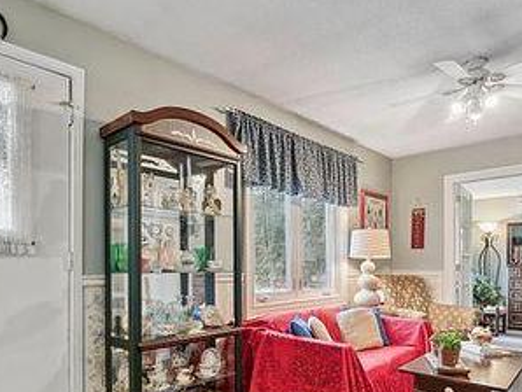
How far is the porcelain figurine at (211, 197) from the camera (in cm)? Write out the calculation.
Edge pixels: (213, 184), (211, 215)
Physical span ≈ 21.4 cm
Apparent span = √((213 − 211)² + (215 − 184)²) = 31 px
Focal length ≈ 410 px
Distance from the camera = focal length × physical span / apparent span = 410 × 21.4 / 31 = 283.0 cm
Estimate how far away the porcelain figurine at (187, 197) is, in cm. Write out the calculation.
Edge pixels: (186, 186), (188, 212)
Physical span ≈ 16.9 cm
Apparent span = √((188 − 186)² + (212 − 186)²) = 26 px
Distance from the camera = focal length × physical span / apparent span = 410 × 16.9 / 26 = 266.5 cm
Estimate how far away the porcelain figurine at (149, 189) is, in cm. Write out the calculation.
Edge pixels: (149, 173), (149, 206)
Physical span ≈ 19.2 cm
Apparent span = 206 − 173 = 33 px
Distance from the camera = focal length × physical span / apparent span = 410 × 19.2 / 33 = 238.5 cm
